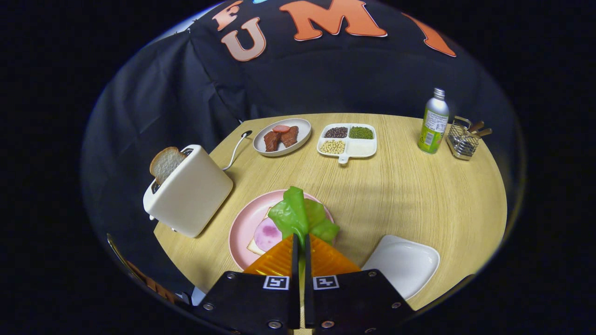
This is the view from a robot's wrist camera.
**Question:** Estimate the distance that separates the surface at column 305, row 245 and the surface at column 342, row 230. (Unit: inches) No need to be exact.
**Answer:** 6 inches.

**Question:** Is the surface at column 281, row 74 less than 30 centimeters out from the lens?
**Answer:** No.

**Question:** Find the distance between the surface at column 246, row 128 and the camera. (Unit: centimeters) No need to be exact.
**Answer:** 72 centimeters.

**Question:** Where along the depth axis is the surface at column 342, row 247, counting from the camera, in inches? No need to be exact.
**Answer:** 9 inches.

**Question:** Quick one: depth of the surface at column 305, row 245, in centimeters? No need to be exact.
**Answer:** 11 centimeters.

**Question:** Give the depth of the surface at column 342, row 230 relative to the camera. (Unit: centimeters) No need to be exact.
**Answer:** 24 centimeters.

